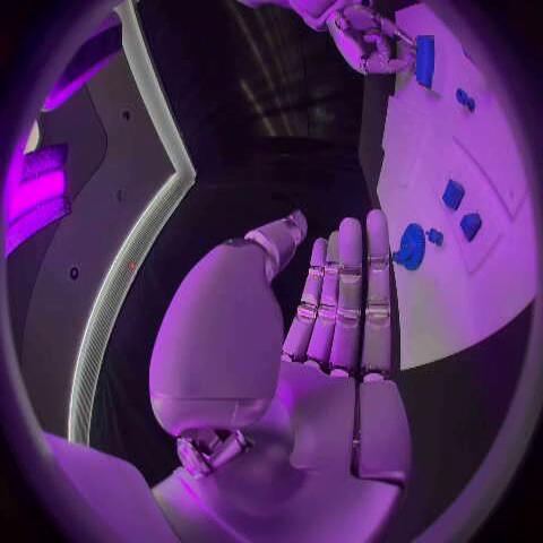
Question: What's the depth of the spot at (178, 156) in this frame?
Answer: From where the picture was taken, the spot at (178, 156) is about 124.3cm away.

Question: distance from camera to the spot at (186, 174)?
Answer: The spot at (186, 174) appears at a camera distance of 132.0cm.

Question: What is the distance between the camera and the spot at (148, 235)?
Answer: The spot at (148, 235) has a depth from the camera of 99.9cm.

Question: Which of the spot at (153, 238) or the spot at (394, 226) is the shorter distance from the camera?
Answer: Between the spot at (153, 238) and the spot at (394, 226), the lens is nearest to the spot at (394, 226).

